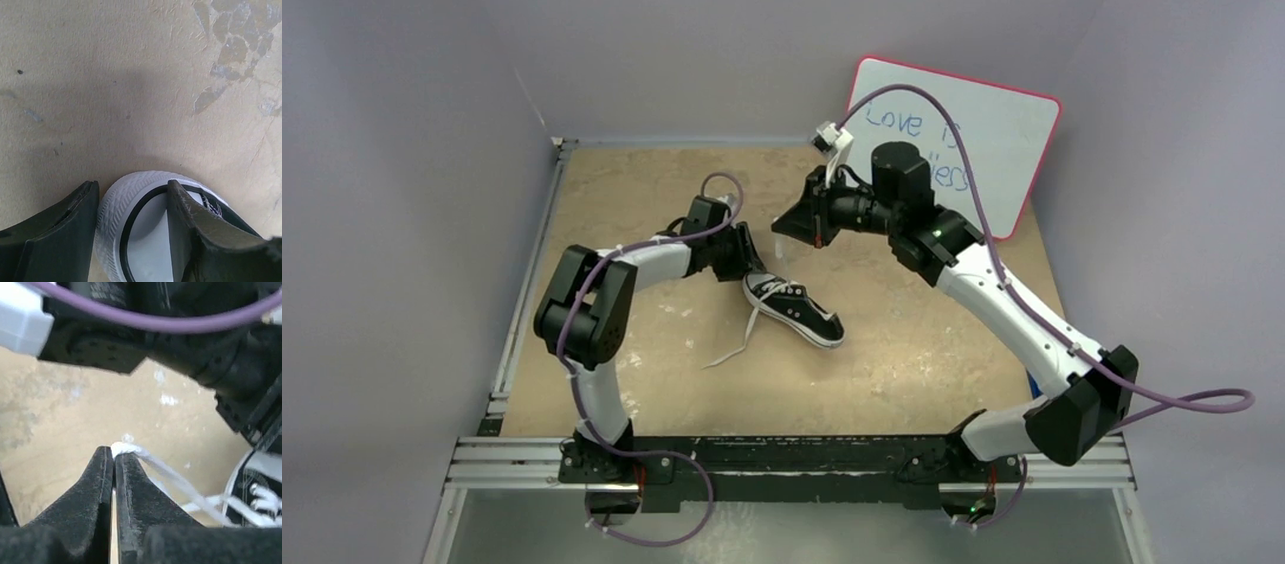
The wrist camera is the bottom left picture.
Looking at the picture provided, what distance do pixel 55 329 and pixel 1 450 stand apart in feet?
1.22

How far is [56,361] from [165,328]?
8.4 cm

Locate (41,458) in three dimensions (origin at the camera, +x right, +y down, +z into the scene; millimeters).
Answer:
(-134, 47, 554)

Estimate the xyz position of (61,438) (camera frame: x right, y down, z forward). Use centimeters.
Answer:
(-10.7, 2.0, 55.4)

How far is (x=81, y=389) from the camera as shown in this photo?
0.57 metres

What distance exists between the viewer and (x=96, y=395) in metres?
0.56

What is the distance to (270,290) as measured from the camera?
270mm

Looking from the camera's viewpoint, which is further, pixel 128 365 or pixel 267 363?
pixel 267 363

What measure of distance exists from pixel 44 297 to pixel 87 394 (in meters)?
0.31

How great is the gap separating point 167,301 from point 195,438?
0.23 meters

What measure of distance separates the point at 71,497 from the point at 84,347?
19.8cm

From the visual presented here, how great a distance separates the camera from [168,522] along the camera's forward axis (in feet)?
0.27

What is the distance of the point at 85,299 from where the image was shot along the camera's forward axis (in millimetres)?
255

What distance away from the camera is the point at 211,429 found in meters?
0.48

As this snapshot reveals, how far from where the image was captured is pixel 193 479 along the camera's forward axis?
0.47 m

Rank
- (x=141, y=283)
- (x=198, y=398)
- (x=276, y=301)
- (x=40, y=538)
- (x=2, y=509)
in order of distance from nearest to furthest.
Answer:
(x=40, y=538), (x=276, y=301), (x=141, y=283), (x=198, y=398), (x=2, y=509)

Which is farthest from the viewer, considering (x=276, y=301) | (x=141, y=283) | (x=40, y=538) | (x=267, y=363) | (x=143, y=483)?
(x=267, y=363)

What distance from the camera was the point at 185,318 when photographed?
0.29 meters

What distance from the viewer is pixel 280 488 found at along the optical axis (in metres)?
0.39

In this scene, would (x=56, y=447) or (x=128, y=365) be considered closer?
(x=128, y=365)

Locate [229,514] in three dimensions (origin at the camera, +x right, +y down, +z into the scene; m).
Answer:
(0.084, 0.087, 0.403)

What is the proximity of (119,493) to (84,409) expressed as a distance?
1.511 ft

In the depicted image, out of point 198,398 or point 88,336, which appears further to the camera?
point 198,398
